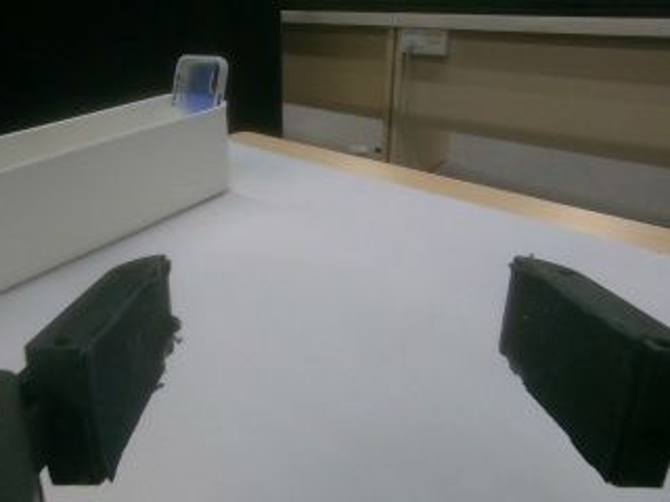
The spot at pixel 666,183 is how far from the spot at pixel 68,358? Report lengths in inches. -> 73.2 in
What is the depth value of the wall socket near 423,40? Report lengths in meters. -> 1.673 m
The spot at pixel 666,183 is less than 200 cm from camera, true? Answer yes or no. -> Yes
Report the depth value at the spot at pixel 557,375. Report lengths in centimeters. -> 8.5 cm
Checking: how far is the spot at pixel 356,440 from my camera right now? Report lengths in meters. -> 0.233 m
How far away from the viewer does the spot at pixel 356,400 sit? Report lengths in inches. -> 10.0 in
